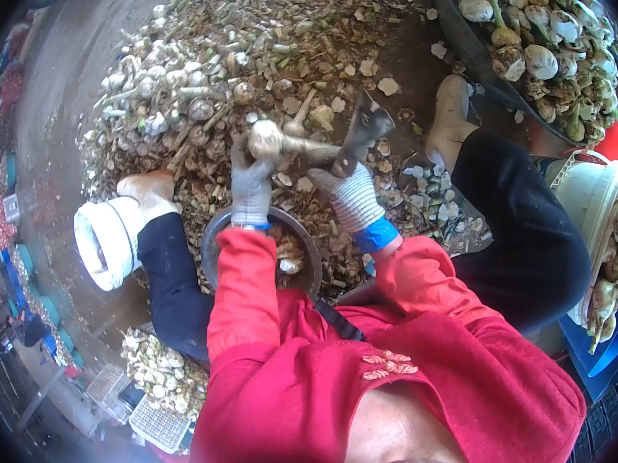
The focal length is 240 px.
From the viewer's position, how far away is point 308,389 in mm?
190

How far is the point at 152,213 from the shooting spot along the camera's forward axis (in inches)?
22.13

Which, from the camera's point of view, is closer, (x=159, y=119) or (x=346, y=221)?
(x=346, y=221)

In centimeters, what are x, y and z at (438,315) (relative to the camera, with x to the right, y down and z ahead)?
(13.3, 8.8, 20.8)

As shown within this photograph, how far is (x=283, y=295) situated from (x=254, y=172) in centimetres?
27.4

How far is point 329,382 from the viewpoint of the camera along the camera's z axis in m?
0.196

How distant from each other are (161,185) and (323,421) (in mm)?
679

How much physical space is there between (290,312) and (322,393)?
240mm

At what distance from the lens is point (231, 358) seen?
236mm

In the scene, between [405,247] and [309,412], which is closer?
[309,412]

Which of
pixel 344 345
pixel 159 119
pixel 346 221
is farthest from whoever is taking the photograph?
pixel 159 119

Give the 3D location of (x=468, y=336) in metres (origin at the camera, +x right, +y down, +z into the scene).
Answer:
(0.140, 0.093, 0.160)

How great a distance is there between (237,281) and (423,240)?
10.57 inches

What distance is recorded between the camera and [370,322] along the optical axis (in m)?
0.326

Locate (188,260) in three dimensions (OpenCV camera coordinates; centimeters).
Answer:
(-30.7, 7.5, 55.0)

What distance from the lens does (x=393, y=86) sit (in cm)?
46.0

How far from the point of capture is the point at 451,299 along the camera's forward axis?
26.3 centimetres

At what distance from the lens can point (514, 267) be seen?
0.713ft

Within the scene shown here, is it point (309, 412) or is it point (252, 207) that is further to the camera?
point (252, 207)

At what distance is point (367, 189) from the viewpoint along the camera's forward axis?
0.308 meters

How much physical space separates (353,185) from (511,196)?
0.800 feet

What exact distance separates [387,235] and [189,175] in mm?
588

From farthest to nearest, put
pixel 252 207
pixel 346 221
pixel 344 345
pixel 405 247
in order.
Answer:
1. pixel 252 207
2. pixel 346 221
3. pixel 405 247
4. pixel 344 345
